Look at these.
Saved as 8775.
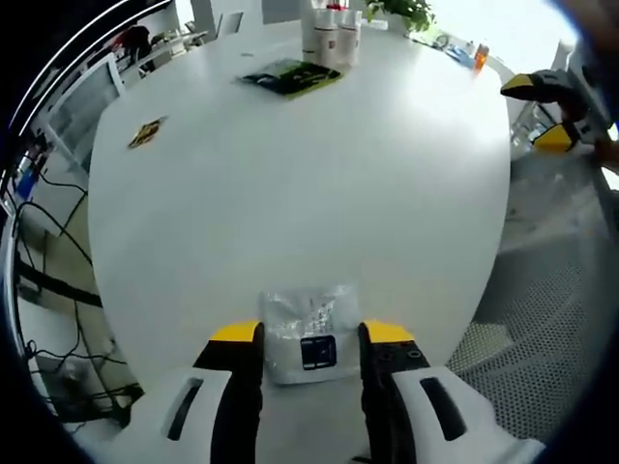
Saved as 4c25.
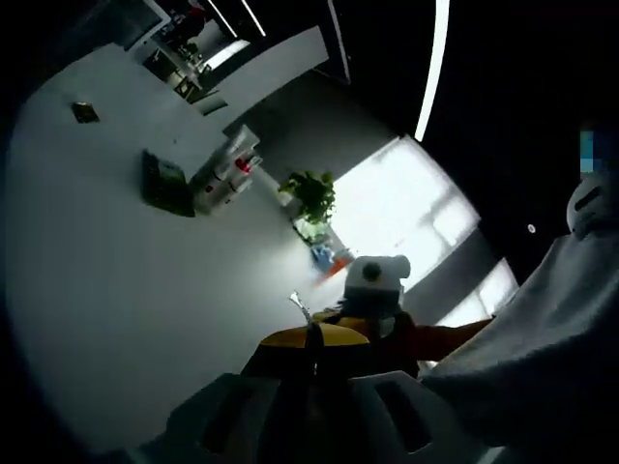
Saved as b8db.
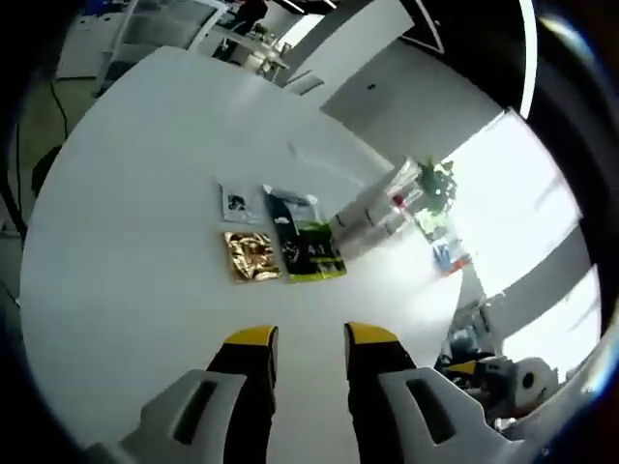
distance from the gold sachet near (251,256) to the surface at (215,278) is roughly 5cm
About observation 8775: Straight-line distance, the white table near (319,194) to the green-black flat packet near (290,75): 23cm.
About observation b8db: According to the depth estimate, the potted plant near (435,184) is 97cm from the camera.
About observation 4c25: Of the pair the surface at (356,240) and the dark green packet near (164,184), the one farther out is the surface at (356,240).
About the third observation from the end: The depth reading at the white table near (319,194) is 16cm.
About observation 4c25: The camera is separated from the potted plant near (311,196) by 126cm.
